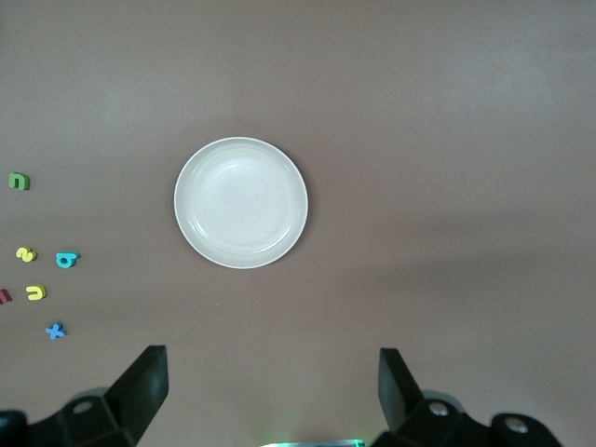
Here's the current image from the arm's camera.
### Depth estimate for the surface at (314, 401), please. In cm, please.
64

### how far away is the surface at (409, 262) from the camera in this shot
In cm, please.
58

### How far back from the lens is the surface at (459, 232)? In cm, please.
57

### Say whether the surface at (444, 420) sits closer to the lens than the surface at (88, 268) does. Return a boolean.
True

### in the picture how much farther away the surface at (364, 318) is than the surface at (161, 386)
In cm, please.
46

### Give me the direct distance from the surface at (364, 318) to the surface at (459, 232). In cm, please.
21

